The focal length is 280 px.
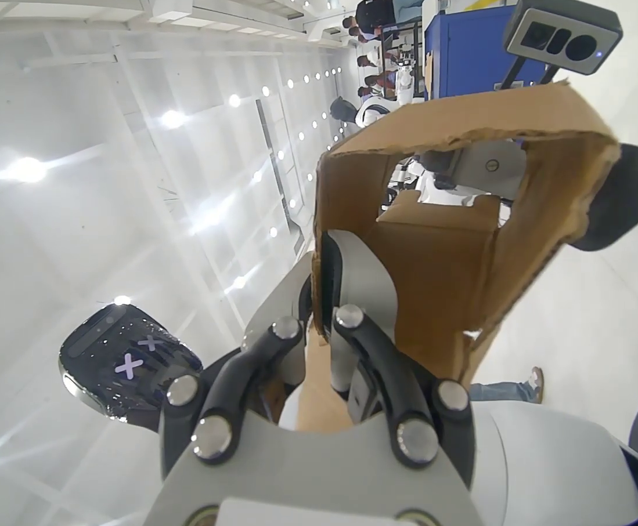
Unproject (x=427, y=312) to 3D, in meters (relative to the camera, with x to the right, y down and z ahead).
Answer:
(0.064, 0.029, 0.163)

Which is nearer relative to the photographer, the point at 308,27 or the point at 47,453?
the point at 47,453

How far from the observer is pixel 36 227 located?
217.0 centimetres

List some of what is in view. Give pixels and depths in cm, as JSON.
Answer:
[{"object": "carton", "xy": [442, 258], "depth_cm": 17.0}]

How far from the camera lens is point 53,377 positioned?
2309 mm

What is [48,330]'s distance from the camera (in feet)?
7.477

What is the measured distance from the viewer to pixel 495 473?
36.4 centimetres

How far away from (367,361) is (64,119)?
3518mm

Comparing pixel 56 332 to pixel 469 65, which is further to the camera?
pixel 56 332

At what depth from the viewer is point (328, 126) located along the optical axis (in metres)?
6.931

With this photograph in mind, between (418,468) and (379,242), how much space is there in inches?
5.29

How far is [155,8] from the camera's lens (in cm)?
273.7

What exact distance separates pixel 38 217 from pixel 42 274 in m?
0.500

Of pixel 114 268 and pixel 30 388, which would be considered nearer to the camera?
pixel 30 388

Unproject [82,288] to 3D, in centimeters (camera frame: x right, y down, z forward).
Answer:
(-227.9, 25.5, 252.6)

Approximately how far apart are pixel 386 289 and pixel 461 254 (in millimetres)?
94

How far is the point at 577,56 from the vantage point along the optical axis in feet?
0.556

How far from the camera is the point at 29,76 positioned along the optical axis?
2.016 m
